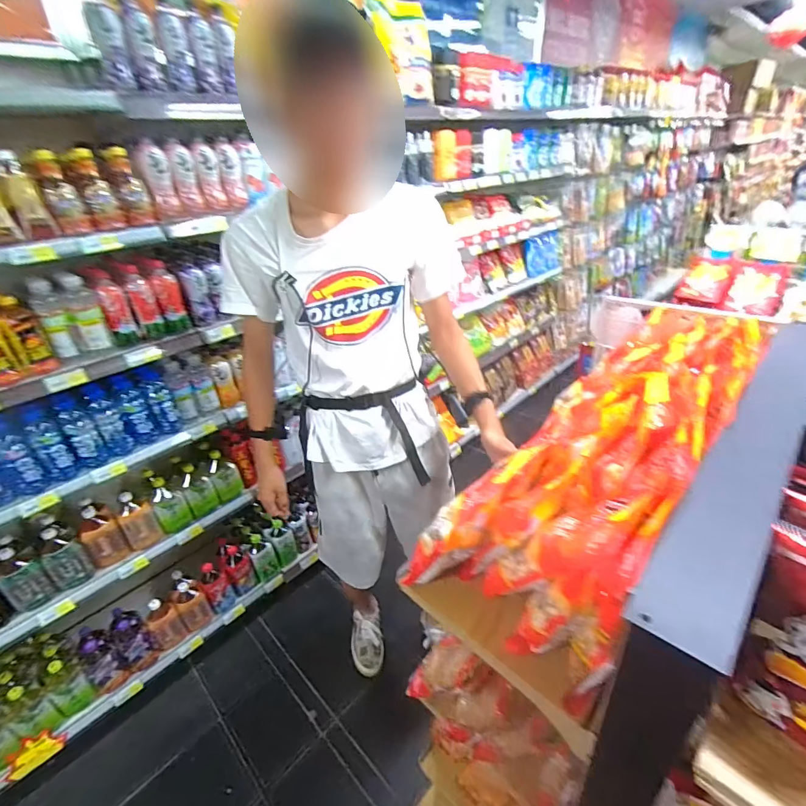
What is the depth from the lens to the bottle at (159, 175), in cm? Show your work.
Edge pixels: (142, 139), (177, 219)
Physical span across the line of sight ≈ 24.4 cm
Span in the image = √((177 − 142)² + (219 − 139)²) = 87 px
Focal length ≈ 420 px
Distance = focal length × physical span ÷ span in the image = 420 × 24.4 ÷ 87 = 117.8 cm
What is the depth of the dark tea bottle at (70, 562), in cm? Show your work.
Edge pixels: (46, 526), (80, 585)
Physical span across the line of sight ≈ 20.4 cm
Span in the image = √((80 − 46)² + (585 − 526)²) = 68 px
Distance = focal length × physical span ÷ span in the image = 420 × 20.4 ÷ 68 = 126.0 cm
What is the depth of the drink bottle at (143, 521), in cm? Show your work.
Edge pixels: (124, 491), (150, 547)
Physical span across the line of sight ≈ 20.6 cm
Span in the image = √((150 − 124)² + (547 − 491)²) = 62 px
Distance = focal length × physical span ÷ span in the image = 420 × 20.6 ÷ 62 = 139.5 cm
